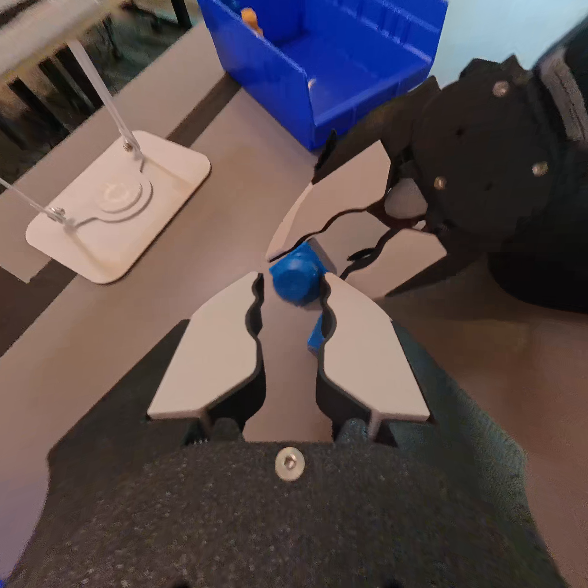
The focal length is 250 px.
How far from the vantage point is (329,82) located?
0.41m

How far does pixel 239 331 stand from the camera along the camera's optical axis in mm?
86

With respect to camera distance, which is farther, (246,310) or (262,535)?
(246,310)

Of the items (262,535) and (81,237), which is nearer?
(262,535)

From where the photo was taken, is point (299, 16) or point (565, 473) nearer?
point (565, 473)

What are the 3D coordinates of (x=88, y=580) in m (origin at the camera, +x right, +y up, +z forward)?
(-0.030, -0.042, 0.036)

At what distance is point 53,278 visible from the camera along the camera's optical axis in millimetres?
304

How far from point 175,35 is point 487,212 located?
8.604ft

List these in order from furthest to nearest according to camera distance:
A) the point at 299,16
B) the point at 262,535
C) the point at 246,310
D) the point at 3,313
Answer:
the point at 299,16 → the point at 3,313 → the point at 246,310 → the point at 262,535

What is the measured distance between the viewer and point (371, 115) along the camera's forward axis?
4.89 inches

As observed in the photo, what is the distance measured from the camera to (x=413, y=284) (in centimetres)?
14.5

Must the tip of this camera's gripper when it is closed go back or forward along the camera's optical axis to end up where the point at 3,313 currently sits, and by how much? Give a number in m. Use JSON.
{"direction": "forward", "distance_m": 0.146}

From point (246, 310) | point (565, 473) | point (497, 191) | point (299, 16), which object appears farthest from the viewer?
point (299, 16)

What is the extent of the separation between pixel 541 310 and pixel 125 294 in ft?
1.52

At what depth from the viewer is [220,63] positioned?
1.457ft

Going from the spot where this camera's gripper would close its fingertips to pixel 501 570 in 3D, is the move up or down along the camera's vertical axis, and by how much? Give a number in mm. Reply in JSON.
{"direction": "down", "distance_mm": 51}

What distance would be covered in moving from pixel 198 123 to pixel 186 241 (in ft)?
0.72

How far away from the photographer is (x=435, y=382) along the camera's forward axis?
7.1 centimetres

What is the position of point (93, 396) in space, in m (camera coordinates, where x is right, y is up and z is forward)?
(-0.205, -0.105, 0.252)

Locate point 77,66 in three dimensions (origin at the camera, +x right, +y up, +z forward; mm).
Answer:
(-919, 962, 1045)

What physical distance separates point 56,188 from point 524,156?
518 millimetres

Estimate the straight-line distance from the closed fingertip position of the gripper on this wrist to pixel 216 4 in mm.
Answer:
419

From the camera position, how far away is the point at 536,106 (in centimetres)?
10.9

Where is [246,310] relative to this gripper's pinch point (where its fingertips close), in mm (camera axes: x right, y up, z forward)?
(-18, -16, -46)

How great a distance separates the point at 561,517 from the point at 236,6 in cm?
70.3

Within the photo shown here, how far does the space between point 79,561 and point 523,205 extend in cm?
18.7

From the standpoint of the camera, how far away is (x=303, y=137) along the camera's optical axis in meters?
0.34
